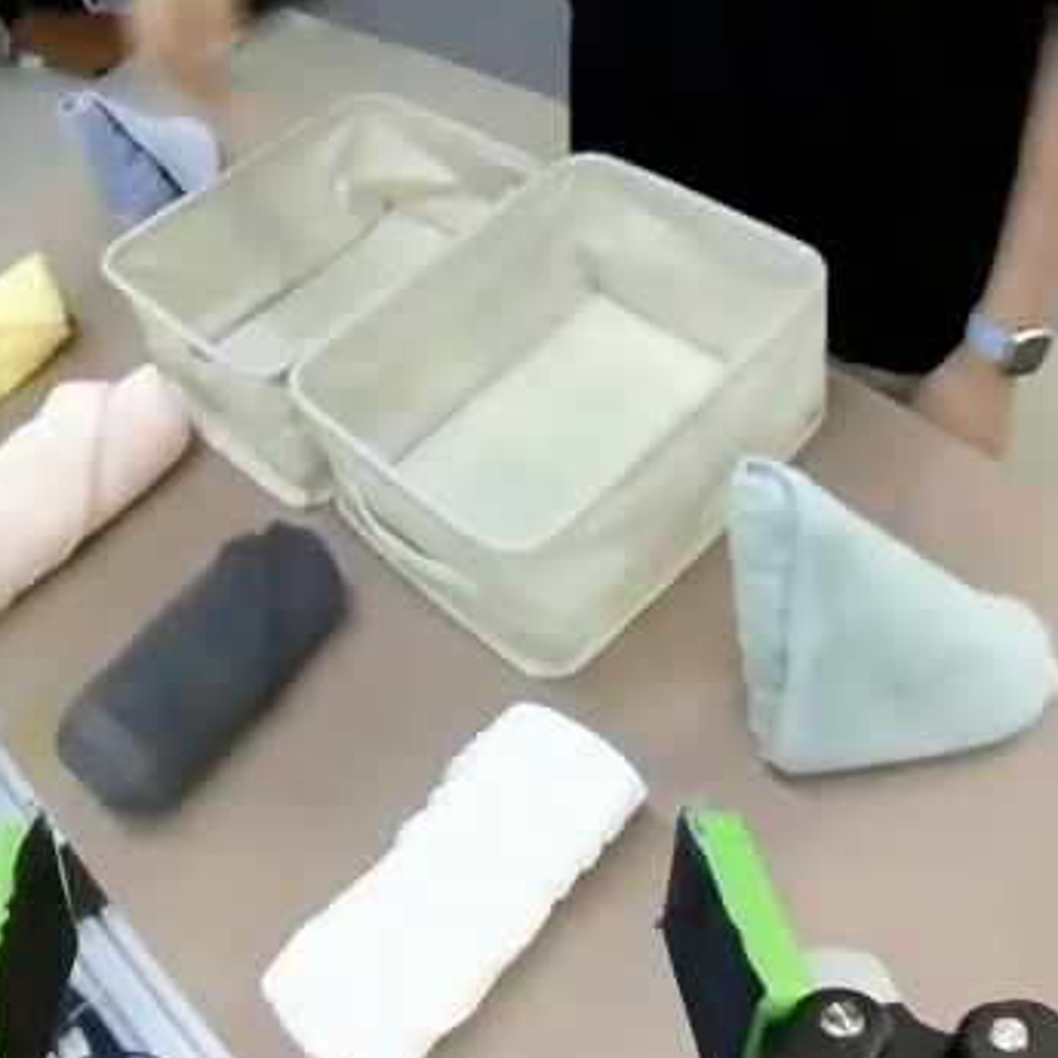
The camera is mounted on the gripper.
[request] Would the white towel at pixel x=389, y=970 make it through a 3 cm-wide passage? Write 1 for yes and 0 for no.
[reply] 0
[request] How far does the pale teal towel at pixel x=875, y=656 lie from the point of view of this shot? (in centimetres)
[reply] 50.9 cm
[request] What's the range from the camera to the white towel at pixel x=389, y=970? (in centimetres)
[reply] 51.1 cm
[request] What's the minimum gripper opening that fits around the dark towel at pixel x=164, y=715? (in centimetres)
[reply] 8.6 cm
[request] Can u tell how long the dark towel at pixel x=164, y=715 is
(in centimetres)
[reply] 20.6 cm
[request] Please report the distance between the lens and the dark towel at pixel x=164, y=715. (in centimetres)
[reply] 63.5 cm
